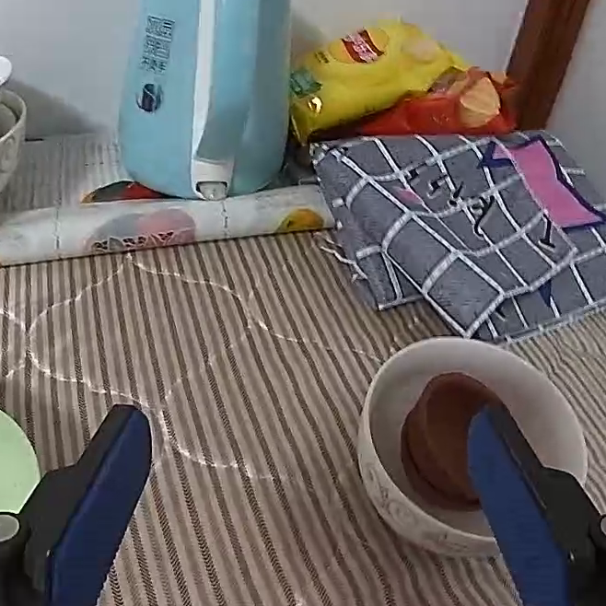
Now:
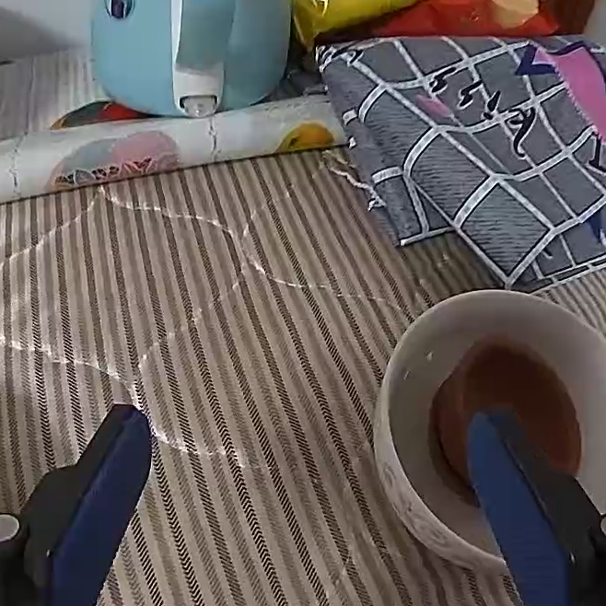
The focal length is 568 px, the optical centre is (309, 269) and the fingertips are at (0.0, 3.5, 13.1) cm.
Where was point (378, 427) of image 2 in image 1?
[362, 447]
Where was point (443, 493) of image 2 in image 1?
[420, 500]
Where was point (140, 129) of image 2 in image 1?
[163, 207]
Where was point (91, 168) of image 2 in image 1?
[122, 237]
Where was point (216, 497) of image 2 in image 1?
[229, 499]
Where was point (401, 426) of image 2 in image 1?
[380, 446]
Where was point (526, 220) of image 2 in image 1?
[481, 287]
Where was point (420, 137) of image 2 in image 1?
[395, 221]
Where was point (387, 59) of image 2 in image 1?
[369, 155]
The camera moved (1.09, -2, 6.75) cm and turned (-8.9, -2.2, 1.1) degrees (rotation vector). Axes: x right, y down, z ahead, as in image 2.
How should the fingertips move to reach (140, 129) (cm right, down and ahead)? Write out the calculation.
Match in image 1: (163, 207)
Lens distortion: too large to triangulate
Depth by eye ~ 32.6 cm
Right of the camera ~ -10.3 cm
Down from the camera ~ -8.5 cm
Offset = (right, down, depth) - fingertips = (-10.3, -8.5, 32.6) - (0.0, 3.5, 13.1) = (-10.3, -12.0, 19.5) cm
Between the fingers? no
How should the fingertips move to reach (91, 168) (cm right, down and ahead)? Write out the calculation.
Match in image 1: (122, 237)
Lens distortion: too large to triangulate
Depth by eye ~ 31.2 cm
Right of the camera ~ -12.8 cm
Down from the camera ~ -5.9 cm
Offset = (right, down, depth) - fingertips = (-12.8, -5.9, 31.2) - (0.0, 3.5, 13.1) = (-12.8, -9.4, 18.1) cm
Between the fingers? no
